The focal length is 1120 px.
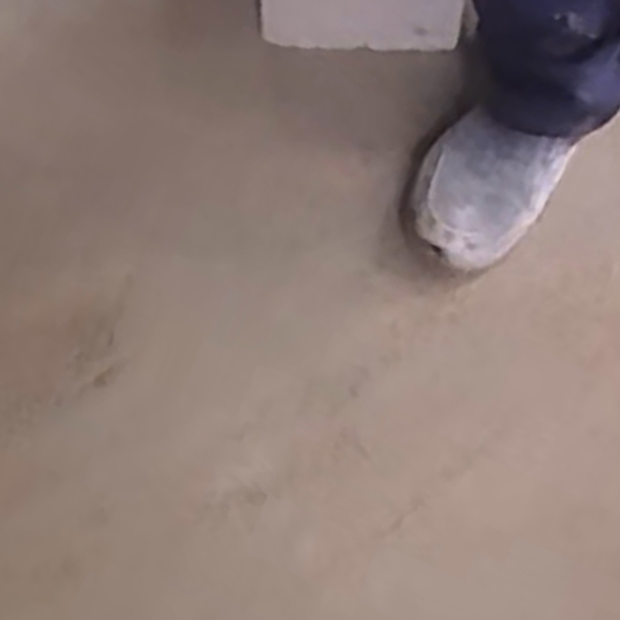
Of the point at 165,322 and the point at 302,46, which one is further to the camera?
the point at 302,46

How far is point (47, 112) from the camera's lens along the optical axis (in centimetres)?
97.1

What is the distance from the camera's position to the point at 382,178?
3.149 feet

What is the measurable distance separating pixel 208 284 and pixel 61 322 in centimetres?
12.3

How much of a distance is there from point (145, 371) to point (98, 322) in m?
0.06

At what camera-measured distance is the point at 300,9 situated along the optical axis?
95.7 centimetres

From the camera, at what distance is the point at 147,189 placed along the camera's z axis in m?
0.95

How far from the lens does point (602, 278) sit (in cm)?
92.8

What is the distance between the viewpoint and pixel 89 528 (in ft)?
2.74

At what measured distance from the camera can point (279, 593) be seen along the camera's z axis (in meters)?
0.81

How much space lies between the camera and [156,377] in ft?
2.90

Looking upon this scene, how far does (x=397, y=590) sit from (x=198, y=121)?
43.7cm

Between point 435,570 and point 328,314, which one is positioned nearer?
point 435,570

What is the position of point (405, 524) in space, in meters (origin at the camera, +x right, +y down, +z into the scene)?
(0.069, 0.156, 0.835)

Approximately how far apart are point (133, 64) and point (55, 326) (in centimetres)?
26.5

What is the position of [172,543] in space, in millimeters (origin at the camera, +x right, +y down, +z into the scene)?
(-101, 172, 833)

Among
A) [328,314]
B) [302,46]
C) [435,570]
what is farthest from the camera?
[302,46]

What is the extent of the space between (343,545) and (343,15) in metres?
0.45

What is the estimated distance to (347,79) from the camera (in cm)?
100.1

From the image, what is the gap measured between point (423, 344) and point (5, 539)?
0.35 meters

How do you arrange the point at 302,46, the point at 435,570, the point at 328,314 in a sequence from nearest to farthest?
the point at 435,570 → the point at 328,314 → the point at 302,46

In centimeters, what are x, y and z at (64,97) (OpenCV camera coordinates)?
(-21.9, -18.9, 98.0)

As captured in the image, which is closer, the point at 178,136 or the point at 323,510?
the point at 323,510
